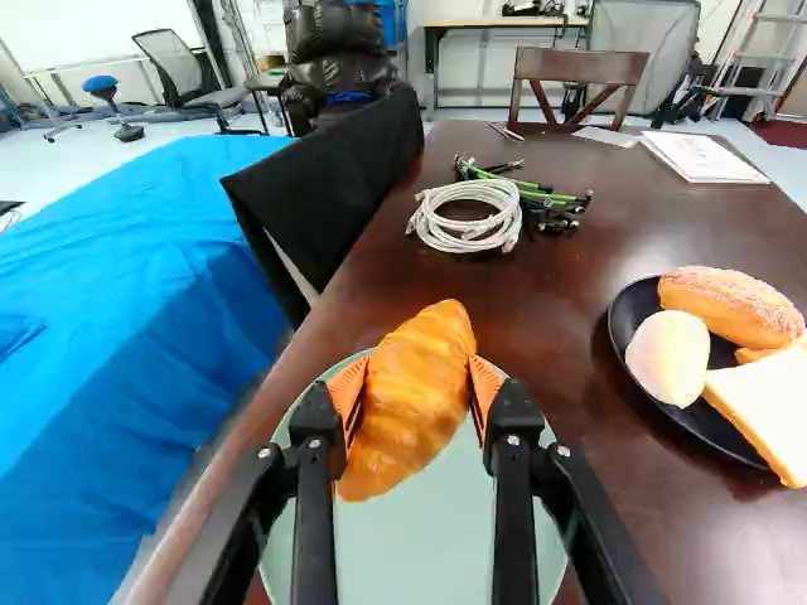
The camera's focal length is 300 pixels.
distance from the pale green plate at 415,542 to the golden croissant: 15.1 cm
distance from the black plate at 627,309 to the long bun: 9.6 cm
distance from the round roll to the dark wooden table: 16.1 cm
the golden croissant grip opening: 5.6 cm
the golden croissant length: 10.9 cm
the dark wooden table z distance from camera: 41.1 cm
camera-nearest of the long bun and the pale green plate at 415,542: The pale green plate
